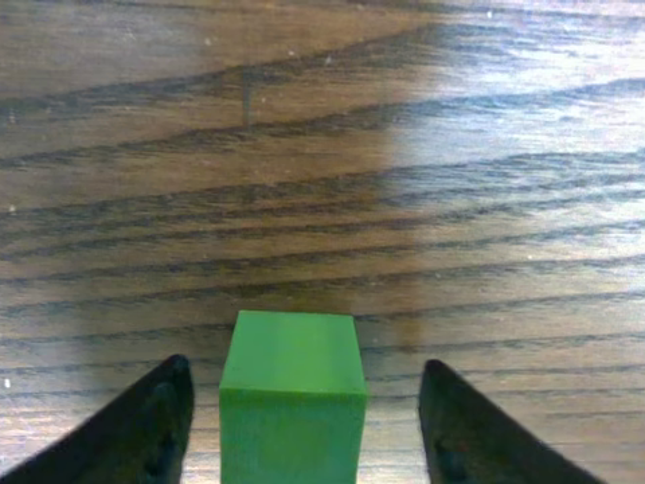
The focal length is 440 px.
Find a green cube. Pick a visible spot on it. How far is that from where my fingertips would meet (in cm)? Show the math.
Where the fingertips would meet: at (304, 382), depth ≈ 9.9 cm
Green cube: at (294, 391), depth ≈ 7.6 cm
Ahead = object depth - fingertip depth = 7.6 - 9.9 = -2.3 cm
Right of the fingertips ≈ -0.2 cm
Down from the fingertips ≈ -0.6 cm
Straight-line distance = √(ahead² + right² + down²) = √((-2.3)² + (-0.2)² + (-0.6)²) = 2.4 cm
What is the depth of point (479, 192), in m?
0.09
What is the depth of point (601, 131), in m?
0.09
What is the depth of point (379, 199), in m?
0.09
